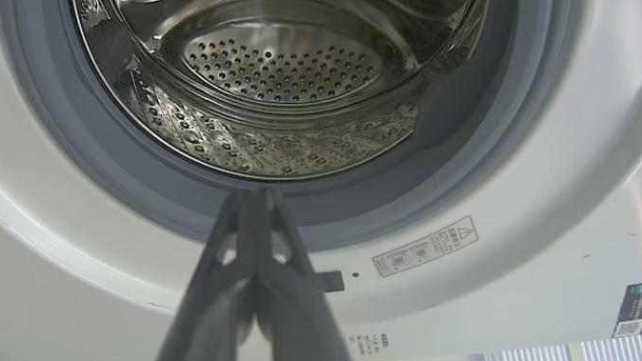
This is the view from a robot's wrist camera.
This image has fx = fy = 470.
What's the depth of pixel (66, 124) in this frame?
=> 320 mm
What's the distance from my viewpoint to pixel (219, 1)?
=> 646 mm
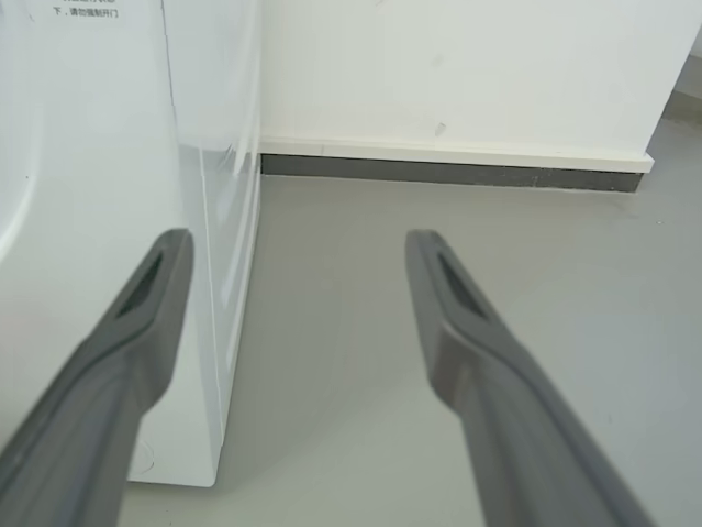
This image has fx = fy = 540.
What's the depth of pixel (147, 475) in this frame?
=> 521 mm
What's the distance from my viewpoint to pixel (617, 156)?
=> 998 mm
